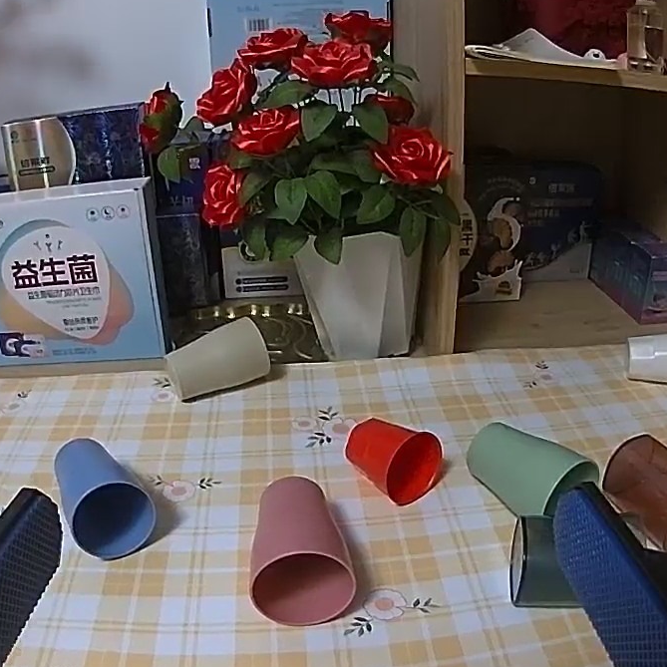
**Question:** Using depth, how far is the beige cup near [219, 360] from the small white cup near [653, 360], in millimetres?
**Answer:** 497

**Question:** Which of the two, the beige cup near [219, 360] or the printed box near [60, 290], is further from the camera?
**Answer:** printed box

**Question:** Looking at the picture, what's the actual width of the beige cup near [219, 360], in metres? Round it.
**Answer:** 0.07

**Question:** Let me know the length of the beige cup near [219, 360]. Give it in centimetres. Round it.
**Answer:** 11

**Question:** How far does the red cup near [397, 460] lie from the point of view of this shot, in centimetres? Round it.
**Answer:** 52

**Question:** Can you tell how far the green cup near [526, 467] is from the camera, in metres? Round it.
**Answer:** 0.45

